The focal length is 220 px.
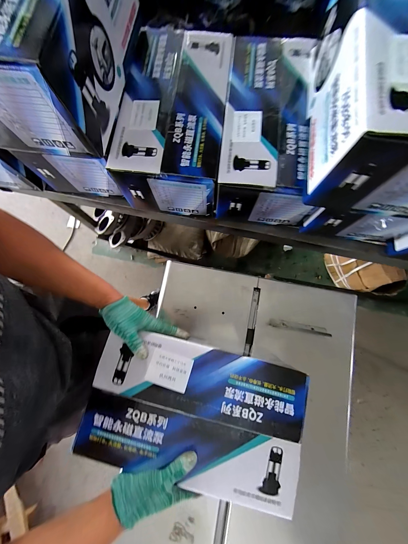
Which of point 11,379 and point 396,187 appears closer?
point 11,379

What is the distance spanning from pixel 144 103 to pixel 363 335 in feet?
4.91

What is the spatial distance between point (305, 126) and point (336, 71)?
0.387 feet

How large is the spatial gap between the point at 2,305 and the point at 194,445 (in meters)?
0.37

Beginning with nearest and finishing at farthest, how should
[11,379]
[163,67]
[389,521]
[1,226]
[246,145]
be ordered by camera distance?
[11,379] → [1,226] → [246,145] → [163,67] → [389,521]

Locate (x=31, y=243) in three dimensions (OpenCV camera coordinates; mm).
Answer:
(-275, -45, 346)

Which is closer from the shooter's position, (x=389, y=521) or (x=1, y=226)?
(x=1, y=226)

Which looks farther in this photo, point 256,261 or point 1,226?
point 256,261

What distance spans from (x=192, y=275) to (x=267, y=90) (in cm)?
48.1

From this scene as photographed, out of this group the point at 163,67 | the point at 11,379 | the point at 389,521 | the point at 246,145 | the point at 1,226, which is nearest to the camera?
the point at 11,379

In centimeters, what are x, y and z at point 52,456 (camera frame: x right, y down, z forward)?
(-85.7, 104.3, 122.7)

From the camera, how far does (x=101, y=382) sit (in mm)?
401

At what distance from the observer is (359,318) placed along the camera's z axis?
128.2 cm

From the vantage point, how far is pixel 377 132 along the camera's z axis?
263mm

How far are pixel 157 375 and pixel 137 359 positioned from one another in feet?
0.16

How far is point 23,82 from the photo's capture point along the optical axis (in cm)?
30.1

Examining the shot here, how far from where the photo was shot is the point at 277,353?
0.57 m

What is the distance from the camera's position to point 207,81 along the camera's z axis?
0.53 metres

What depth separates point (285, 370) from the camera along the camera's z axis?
1.384ft

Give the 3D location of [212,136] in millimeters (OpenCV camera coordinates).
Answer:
(18, -294, 471)

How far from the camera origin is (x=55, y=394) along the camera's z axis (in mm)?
356

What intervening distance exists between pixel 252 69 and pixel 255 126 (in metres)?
0.16

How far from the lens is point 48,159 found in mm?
483
